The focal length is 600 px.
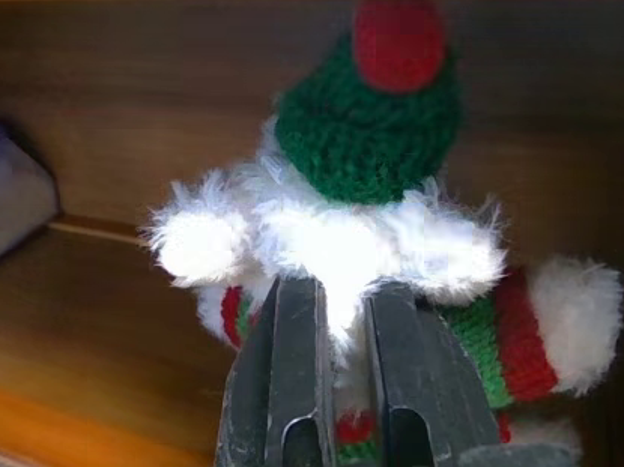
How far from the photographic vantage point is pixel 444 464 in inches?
2.66

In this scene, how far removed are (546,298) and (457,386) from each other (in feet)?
0.187

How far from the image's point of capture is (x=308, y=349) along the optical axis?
85mm

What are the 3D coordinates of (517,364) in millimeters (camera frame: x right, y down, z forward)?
(43, 27, 126)

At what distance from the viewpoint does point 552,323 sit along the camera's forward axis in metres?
0.127

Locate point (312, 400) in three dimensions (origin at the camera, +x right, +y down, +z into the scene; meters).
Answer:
(0.000, 0.021, 0.075)

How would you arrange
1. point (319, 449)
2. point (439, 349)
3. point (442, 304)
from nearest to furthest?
point (319, 449), point (439, 349), point (442, 304)

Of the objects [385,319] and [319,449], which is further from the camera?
[385,319]

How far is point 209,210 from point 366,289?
4.4 cm

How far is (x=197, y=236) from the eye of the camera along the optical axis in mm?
130

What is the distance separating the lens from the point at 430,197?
0.383ft

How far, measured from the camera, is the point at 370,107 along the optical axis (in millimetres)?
113

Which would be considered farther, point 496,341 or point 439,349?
point 496,341

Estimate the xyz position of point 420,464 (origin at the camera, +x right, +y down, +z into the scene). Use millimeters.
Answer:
(13, 27, 69)

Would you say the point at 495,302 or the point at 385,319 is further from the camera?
the point at 495,302

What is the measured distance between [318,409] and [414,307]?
0.102 feet

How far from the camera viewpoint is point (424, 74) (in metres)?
0.111

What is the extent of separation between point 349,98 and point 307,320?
0.046 meters

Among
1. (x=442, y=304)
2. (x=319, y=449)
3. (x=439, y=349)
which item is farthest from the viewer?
(x=442, y=304)

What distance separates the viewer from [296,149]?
0.390 ft

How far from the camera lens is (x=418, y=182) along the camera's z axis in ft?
0.383

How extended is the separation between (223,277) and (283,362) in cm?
5.3

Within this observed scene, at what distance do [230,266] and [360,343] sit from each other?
0.038 meters
